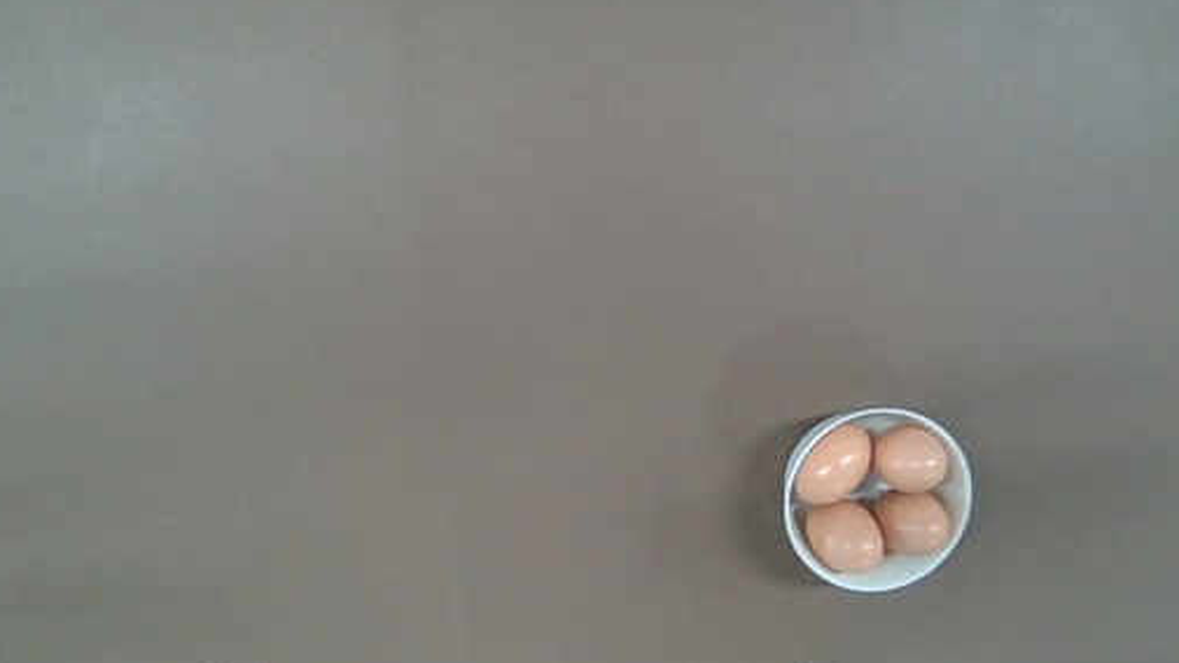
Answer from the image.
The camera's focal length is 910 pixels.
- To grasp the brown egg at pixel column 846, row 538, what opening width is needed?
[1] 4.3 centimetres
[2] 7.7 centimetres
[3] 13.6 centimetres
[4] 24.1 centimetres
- [1]
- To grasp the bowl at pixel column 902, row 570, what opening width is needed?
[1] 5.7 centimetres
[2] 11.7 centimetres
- [2]
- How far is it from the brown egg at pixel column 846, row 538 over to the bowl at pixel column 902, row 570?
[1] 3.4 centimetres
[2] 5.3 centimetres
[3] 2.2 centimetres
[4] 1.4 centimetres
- [2]
